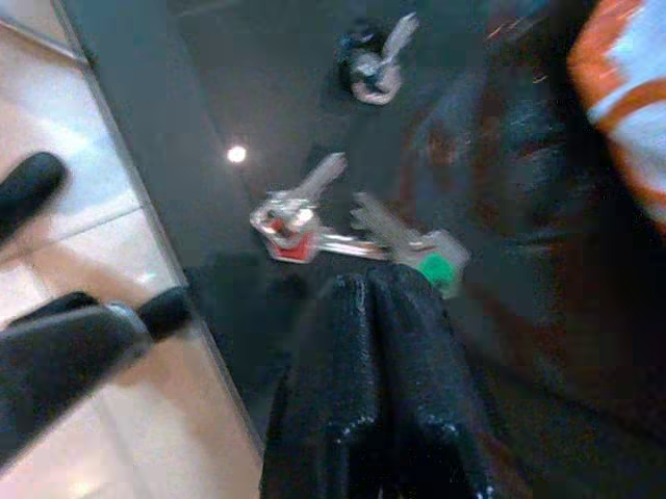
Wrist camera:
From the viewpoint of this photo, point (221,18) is 15 centimetres away.
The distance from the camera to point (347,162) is 17 centimetres.
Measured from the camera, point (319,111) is 16 centimetres away.
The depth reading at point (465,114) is 19 centimetres.
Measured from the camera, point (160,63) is 14 centimetres away.
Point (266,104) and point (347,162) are 4 centimetres apart.
